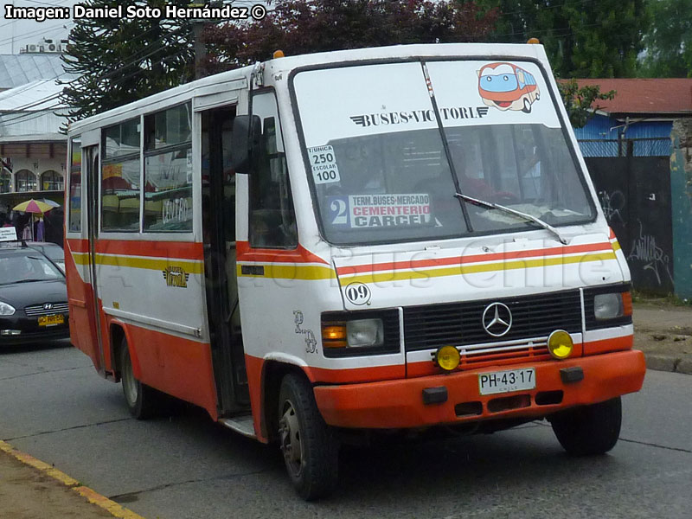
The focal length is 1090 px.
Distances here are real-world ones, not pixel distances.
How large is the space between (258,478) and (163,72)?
87.9 feet

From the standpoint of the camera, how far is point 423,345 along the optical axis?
5824 mm

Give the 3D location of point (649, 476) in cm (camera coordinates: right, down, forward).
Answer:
(177, 127, 641)

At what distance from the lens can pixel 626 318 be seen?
629 centimetres

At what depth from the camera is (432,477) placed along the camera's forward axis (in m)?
6.73

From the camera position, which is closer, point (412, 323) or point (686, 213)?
point (412, 323)

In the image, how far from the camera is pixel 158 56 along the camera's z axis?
32.3 m

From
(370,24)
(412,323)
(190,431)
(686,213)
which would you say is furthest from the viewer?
(370,24)

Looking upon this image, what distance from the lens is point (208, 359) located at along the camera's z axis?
748 cm

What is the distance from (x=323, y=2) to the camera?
20500mm

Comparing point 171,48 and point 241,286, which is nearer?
point 241,286

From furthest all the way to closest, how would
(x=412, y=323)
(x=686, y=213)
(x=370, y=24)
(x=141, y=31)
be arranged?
(x=141, y=31) > (x=370, y=24) > (x=686, y=213) > (x=412, y=323)

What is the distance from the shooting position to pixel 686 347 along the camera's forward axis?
37.5ft

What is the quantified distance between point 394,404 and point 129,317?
160 inches

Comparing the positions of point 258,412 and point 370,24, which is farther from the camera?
point 370,24

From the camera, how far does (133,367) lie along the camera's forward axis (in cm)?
931

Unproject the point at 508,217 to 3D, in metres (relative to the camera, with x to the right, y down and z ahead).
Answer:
(0.94, -0.24, 6.34)

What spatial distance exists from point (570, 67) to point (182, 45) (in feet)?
86.3

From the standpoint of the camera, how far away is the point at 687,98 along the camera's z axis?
114 feet

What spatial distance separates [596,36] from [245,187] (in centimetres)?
4661

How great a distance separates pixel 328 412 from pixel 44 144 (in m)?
56.6

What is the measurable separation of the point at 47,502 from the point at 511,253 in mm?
3068

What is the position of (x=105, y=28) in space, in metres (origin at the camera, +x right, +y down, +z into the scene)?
(-7.03, -6.75, 32.06)
